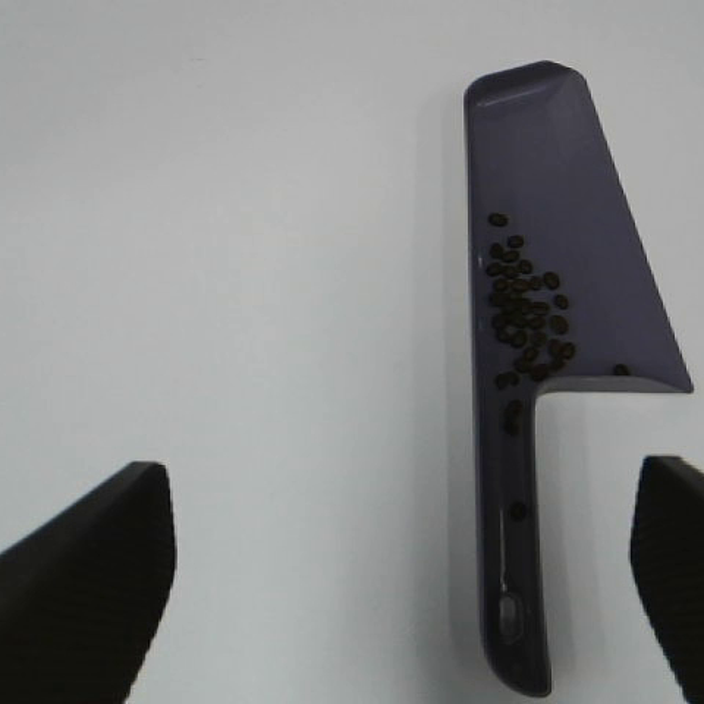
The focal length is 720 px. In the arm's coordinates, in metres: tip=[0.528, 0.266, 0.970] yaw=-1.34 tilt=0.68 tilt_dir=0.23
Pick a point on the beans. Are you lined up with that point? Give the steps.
Beans: pixel (531, 310)
Going straight down, the gripper lands at: (390, 541)
Offset right in the picture ≈ 0.081 m
Offset up in the picture ≈ 0.129 m
Picture right, in the arm's axes = (cos(yaw), sin(yaw)) = (cos(-1.34), sin(-1.34)) = (0.229, -0.973)
Picture up, in the arm's axes = (-sin(yaw), cos(yaw)) = (0.973, 0.229)
Move = offset right × picture right + offset up × picture up = 0.081 × (0.229, -0.973) + 0.129 × (0.973, 0.229) = (0.144, -0.049) m
New position = tip + move = (0.528, 0.266) + (0.144, -0.049) = (0.672, 0.217) m
Distance to move = √(0.144² + (-0.049)²) = 0.152 m
Lined up (within 0.02 m)? 0.152 ≥ 0.02, so no
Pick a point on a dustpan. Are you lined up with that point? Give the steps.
Dustpan: pixel (559, 191)
Going straight down, the gripper lands at: (390, 541)
Offset right in the picture ≈ 0.105 m
Offset up in the picture ≈ 0.213 m
Picture right, in the arm's axes = (cos(yaw), sin(yaw)) = (cos(-1.34), sin(-1.34)) = (0.229, -0.973)
Picture up, in the arm's axes = (-sin(yaw), cos(yaw)) = (0.973, 0.229)
Move = offset right × picture right + offset up × picture up = 0.105 × (0.229, -0.973) + 0.213 × (0.973, 0.229) = (0.231, -0.053) m
New position = tip + move = (0.528, 0.266) + (0.231, -0.053) = (0.759, 0.213) m
Distance to move = √(0.231² + (-0.053)²) = 0.237 m
Lined up (within 0.02 m)? 0.237 ≥ 0.02, so no
